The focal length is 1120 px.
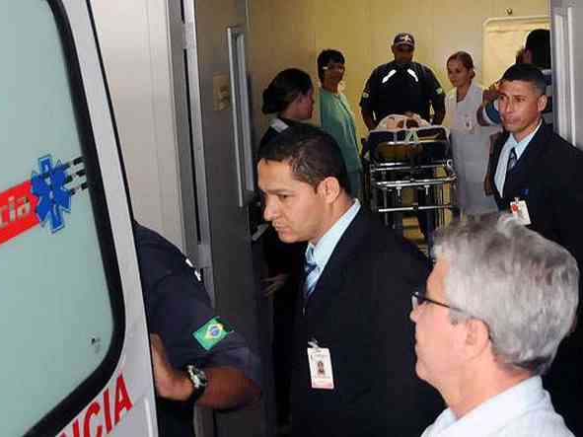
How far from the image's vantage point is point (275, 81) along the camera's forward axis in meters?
6.30

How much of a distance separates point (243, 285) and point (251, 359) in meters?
2.20

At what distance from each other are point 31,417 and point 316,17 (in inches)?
500

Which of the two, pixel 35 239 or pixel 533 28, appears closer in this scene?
pixel 35 239

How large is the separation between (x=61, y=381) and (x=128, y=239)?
0.38 m

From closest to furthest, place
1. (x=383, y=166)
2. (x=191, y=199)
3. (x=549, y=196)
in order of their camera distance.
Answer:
(x=191, y=199)
(x=549, y=196)
(x=383, y=166)

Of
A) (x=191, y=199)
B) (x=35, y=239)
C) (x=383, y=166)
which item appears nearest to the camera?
(x=35, y=239)

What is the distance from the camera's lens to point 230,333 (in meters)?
2.60

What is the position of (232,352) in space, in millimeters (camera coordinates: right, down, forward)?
(-138, 312, 2594)

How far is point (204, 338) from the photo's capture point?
2559 millimetres

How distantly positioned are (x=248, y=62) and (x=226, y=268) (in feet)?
3.94

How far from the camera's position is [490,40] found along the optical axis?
13.6 m

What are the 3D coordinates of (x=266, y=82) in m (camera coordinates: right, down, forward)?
(-0.16, -0.88, 7.23)

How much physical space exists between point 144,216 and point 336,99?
6.24 m

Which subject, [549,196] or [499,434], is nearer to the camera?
[499,434]

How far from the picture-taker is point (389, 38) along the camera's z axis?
1378 centimetres

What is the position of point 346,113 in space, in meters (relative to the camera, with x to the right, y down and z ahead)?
(0.48, -0.91, 9.69)

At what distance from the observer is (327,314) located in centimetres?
305

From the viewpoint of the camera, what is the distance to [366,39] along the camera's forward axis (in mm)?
13827

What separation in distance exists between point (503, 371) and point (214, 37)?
104 inches

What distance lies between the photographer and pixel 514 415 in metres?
1.94

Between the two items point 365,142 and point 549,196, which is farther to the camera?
point 365,142

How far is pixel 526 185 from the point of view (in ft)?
15.7
